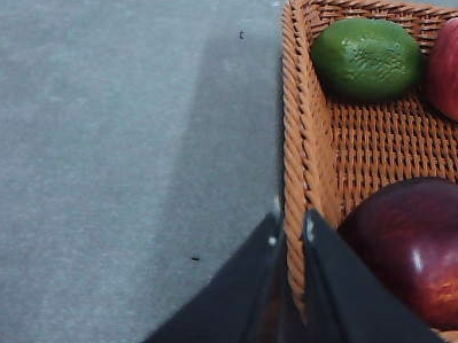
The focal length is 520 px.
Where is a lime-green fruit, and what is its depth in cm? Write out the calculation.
Position in the image: (369, 61)
Edges: (367, 18), (367, 101)
Size in pixels = 101 - 18 = 83 px
Real size ≈ 5.7 cm
Distance from the camera = focal length × real size / size in pixels = 520 × 5.7 / 83 = 35.7 cm
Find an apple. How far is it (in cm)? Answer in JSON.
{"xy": [425, 236], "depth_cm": 19.5}
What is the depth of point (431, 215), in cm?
20.2
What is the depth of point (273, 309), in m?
0.100
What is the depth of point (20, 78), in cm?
36.6
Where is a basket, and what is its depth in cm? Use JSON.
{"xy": [346, 148], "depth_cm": 33.0}
